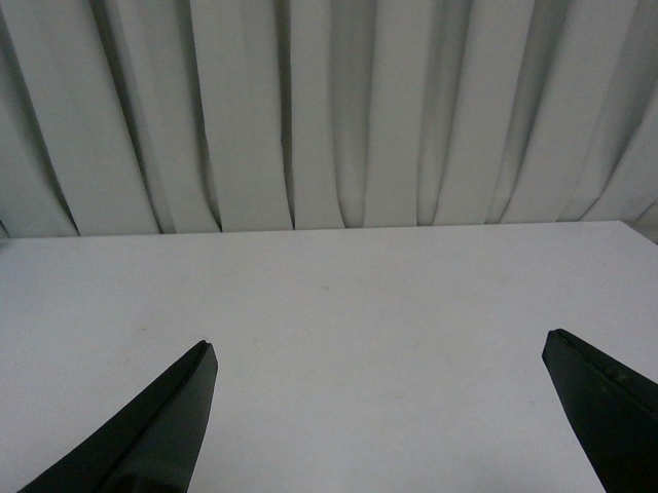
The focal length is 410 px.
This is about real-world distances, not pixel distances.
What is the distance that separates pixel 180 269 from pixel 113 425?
1.923ft

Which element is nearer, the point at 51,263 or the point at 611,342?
the point at 611,342

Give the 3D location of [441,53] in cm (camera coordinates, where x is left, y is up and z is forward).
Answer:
(-14.2, 25.1, 51.6)

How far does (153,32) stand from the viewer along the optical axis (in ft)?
1.561

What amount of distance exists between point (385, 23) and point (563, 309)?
1.396 feet

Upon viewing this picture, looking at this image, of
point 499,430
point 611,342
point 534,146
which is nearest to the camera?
point 499,430

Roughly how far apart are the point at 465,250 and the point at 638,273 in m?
0.258

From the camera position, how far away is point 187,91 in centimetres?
52.8

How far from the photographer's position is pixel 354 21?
484 millimetres

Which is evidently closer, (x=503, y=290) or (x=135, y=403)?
(x=135, y=403)

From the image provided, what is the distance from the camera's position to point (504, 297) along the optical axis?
55.9 centimetres

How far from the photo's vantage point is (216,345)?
1.558 ft

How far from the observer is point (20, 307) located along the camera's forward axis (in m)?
0.547

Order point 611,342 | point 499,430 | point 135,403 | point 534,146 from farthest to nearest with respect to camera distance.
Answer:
point 534,146 > point 611,342 > point 499,430 > point 135,403

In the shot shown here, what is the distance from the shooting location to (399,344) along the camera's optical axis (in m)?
0.476

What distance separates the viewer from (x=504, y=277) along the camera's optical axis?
60.0cm

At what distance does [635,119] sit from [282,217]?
0.506 m

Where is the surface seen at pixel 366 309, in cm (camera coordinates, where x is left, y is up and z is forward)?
(-4.8, -7.6, 53.2)

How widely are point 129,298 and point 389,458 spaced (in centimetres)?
40.6

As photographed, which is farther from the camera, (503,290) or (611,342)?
(503,290)

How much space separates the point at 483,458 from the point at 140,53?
564mm

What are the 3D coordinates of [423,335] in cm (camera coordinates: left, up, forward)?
(-11.2, -10.1, 49.0)

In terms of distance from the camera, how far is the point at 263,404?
1.331 ft
